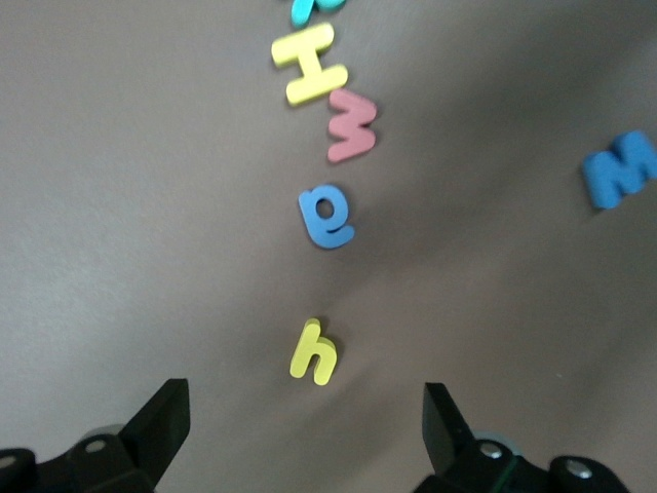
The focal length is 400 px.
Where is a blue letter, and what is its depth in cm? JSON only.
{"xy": [332, 231], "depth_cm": 21.5}
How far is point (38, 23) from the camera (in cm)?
19.1
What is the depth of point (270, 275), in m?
0.220
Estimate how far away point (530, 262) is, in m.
0.229
